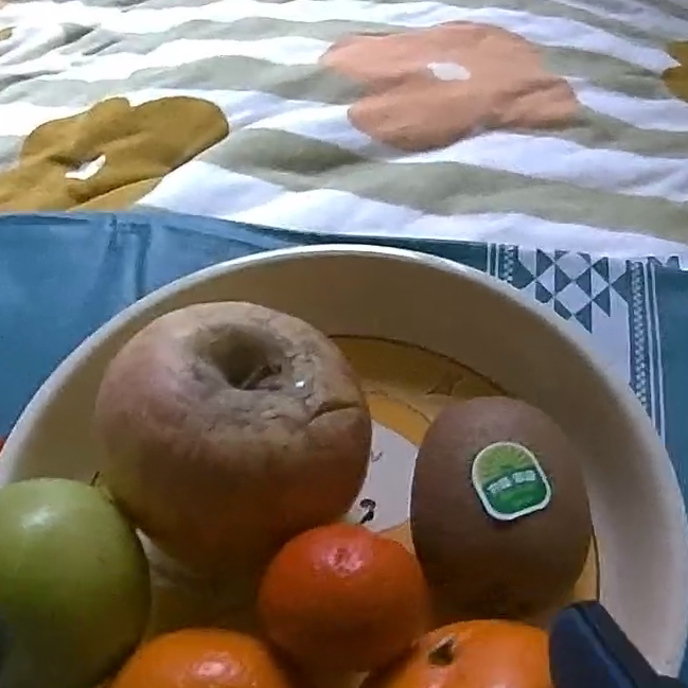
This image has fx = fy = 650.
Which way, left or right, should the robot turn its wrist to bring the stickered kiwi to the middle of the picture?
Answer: Right
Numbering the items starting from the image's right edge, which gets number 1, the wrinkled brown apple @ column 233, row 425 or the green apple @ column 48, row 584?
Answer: The wrinkled brown apple
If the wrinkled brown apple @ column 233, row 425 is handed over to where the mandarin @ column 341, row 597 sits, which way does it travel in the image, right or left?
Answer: Right
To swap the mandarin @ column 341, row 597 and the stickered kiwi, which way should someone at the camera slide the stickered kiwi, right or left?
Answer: Left
